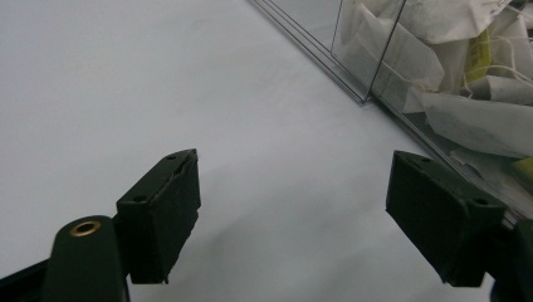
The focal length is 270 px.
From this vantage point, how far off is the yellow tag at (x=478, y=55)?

11 cm

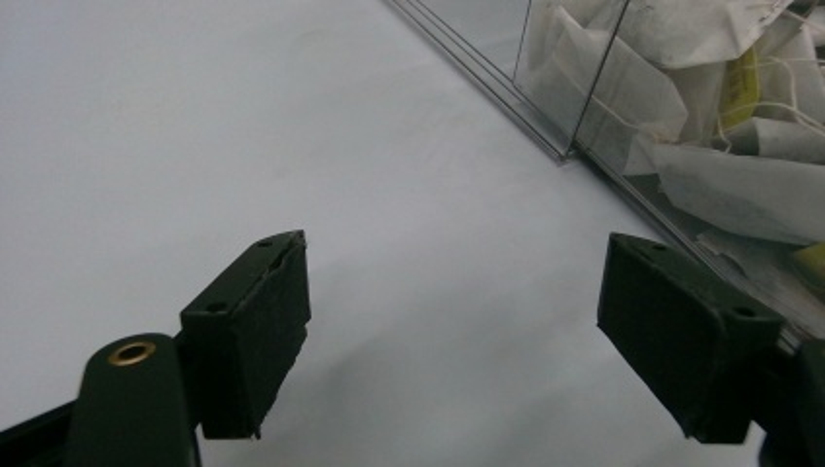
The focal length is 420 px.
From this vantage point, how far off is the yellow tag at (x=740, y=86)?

11 cm

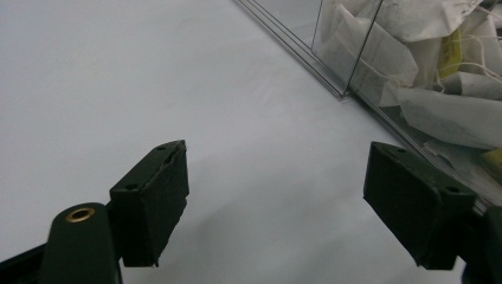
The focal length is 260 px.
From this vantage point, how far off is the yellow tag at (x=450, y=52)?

11 cm

